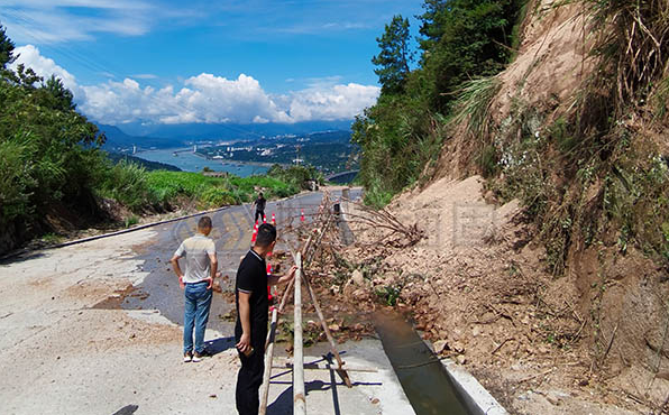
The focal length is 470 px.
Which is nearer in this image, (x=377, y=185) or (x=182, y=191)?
(x=377, y=185)

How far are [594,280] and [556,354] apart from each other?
1.00 metres

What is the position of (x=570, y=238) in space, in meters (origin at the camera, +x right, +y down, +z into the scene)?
(3.16, 0.41, 6.25)

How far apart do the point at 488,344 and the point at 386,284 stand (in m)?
2.77

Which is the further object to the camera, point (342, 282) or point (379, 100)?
point (379, 100)

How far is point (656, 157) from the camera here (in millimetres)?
5062

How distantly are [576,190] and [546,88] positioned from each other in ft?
11.8

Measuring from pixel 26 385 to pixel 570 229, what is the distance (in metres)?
6.88

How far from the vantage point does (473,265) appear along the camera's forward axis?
747cm

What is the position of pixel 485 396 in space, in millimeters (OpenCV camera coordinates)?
(1516, 1899, 4691)

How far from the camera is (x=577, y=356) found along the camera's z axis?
5.18 metres

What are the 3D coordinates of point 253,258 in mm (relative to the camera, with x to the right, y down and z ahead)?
(-719, 452, 4129)

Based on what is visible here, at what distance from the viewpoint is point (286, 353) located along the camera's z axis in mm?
6086

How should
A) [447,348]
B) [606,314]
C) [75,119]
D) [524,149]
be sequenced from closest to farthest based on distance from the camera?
[606,314], [447,348], [524,149], [75,119]

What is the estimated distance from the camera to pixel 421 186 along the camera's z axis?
1455cm

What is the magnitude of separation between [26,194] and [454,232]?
1237cm

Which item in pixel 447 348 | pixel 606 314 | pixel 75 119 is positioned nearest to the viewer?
pixel 606 314

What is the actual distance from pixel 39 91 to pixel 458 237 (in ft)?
67.3

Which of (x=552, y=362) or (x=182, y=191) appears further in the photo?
(x=182, y=191)

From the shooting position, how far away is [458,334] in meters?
6.27

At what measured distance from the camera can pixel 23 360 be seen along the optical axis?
5875 millimetres

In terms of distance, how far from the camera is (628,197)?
5.24m
